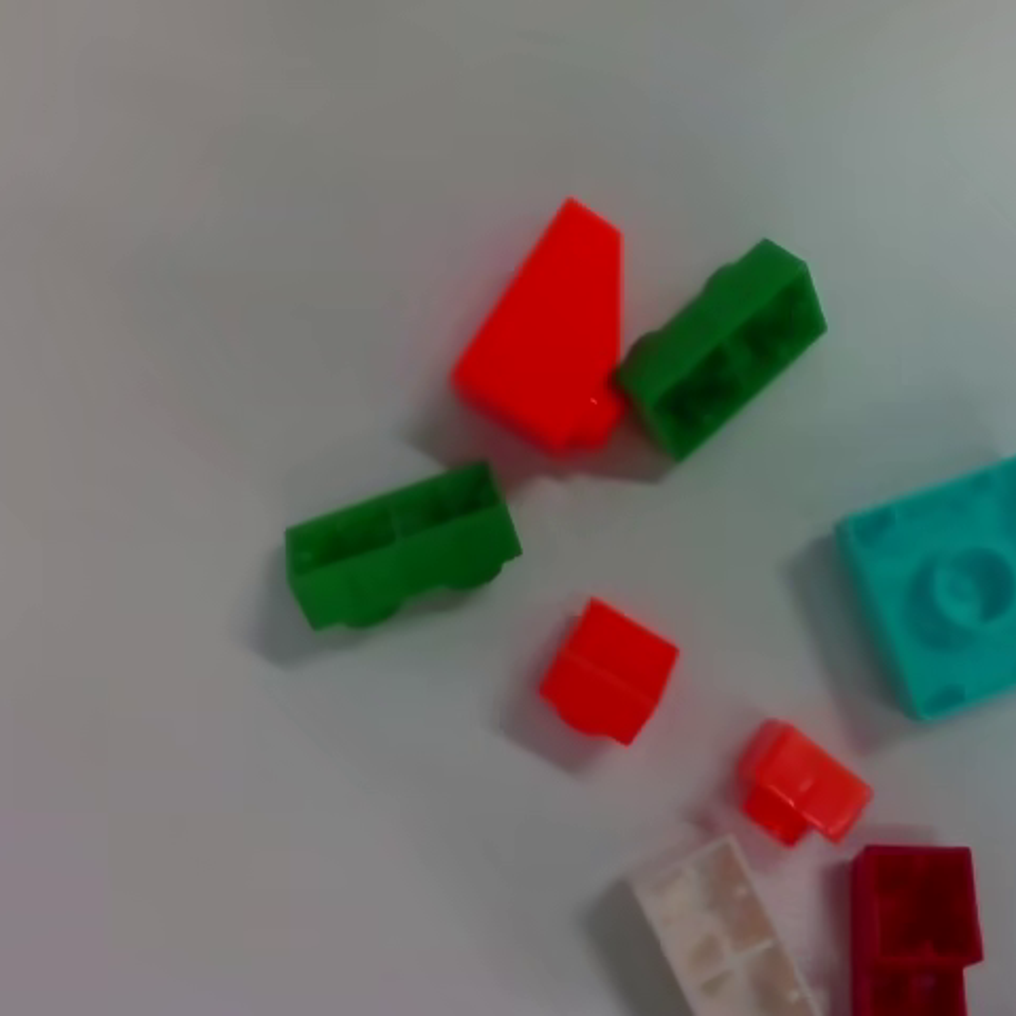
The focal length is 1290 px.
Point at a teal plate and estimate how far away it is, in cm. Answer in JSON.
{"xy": [972, 583], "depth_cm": 19.0}
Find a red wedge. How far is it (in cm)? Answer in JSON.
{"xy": [547, 327], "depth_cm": 18.3}
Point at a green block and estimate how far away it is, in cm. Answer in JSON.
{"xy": [718, 346], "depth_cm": 18.3}
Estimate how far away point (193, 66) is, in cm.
19.6
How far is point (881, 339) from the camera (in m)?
0.20
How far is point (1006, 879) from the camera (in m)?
0.19
